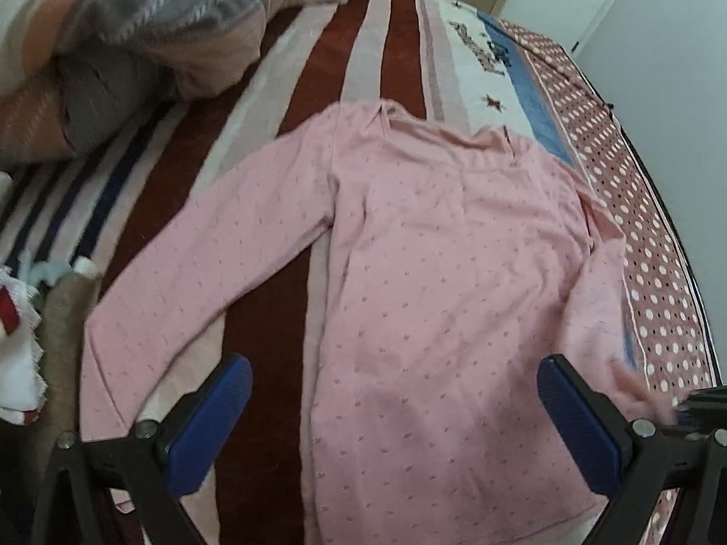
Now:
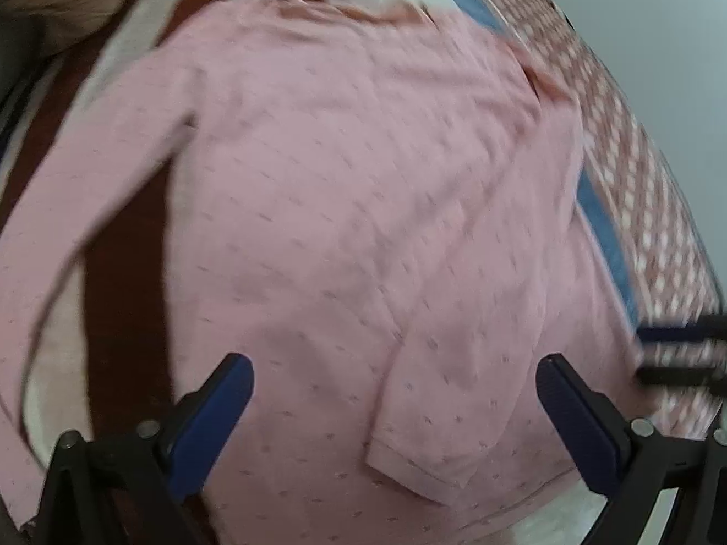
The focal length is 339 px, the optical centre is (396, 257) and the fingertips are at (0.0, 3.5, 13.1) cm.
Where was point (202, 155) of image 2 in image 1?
[339, 256]
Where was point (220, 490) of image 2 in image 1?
[323, 497]
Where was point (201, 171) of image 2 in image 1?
[338, 270]
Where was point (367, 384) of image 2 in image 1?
[441, 437]
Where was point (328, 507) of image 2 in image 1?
[396, 518]
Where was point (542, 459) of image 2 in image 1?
[546, 508]
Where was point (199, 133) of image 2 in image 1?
[332, 234]
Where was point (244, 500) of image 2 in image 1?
[339, 506]
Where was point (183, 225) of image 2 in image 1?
[324, 310]
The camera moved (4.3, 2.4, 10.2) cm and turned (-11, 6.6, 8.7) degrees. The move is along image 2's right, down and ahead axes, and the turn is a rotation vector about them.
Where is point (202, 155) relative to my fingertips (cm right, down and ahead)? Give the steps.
In image 1: (339, 256)
Lens distortion: too large to triangulate
Depth ~ 20.5 cm
Right of the camera ~ -13.8 cm
Down from the camera ~ -7.3 cm
From the fingertips = (right, down, depth) - fingertips = (-13.8, -7.3, 20.5) - (0.0, 3.5, 13.1) = (-13.8, -10.8, 7.4) cm
If I closed now, would that point be between the fingertips? no
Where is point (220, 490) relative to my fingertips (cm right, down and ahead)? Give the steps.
In image 1: (323, 497)
Lens distortion: too large to triangulate
Depth ~ 14.7 cm
Right of the camera ~ -10.6 cm
Down from the camera ~ 14.1 cm
From the fingertips = (right, down, depth) - fingertips = (-10.6, 14.1, 14.7) - (0.0, 3.5, 13.1) = (-10.6, 10.6, 1.6) cm
If I closed now, would that point be between the fingertips? no
